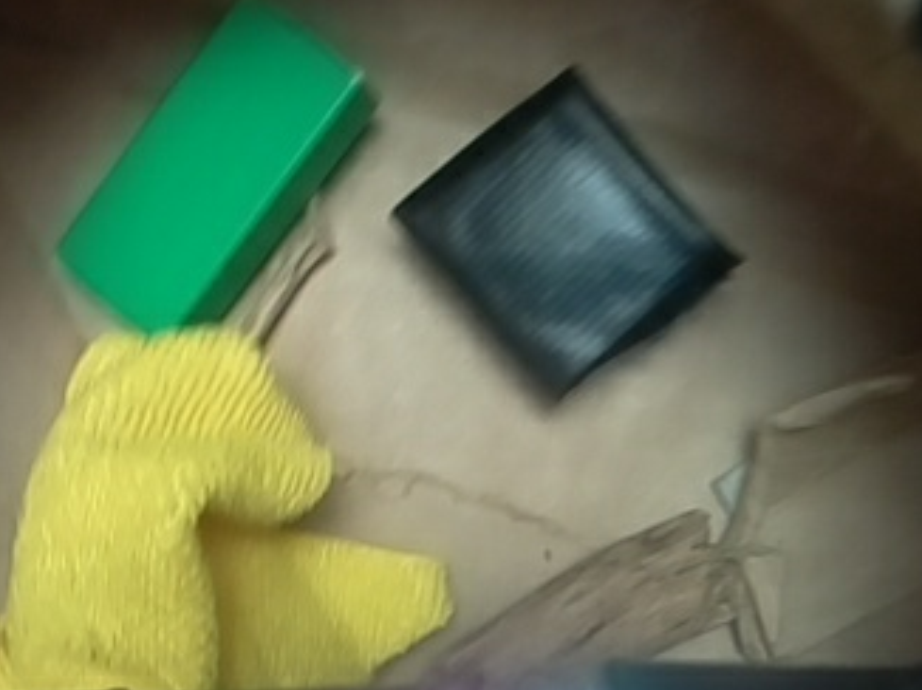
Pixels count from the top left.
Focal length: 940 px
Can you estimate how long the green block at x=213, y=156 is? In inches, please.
about 2.5 inches

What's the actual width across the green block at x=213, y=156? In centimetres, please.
about 3.2 centimetres

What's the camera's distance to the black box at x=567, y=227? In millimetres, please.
about 165 millimetres

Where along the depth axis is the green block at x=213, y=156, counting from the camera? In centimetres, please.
about 16.8 centimetres

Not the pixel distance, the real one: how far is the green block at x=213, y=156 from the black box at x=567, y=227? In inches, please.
about 2.6 inches

